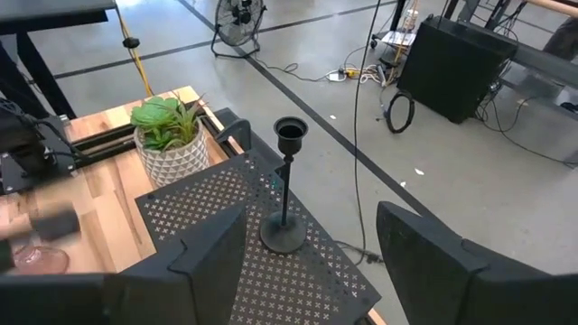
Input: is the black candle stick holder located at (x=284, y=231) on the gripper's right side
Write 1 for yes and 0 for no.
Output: 0
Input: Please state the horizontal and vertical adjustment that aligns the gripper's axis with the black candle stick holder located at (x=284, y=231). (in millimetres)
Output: left by 15 millimetres and down by 181 millimetres
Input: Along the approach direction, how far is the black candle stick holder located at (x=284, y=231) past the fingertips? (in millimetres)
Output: 262 millimetres
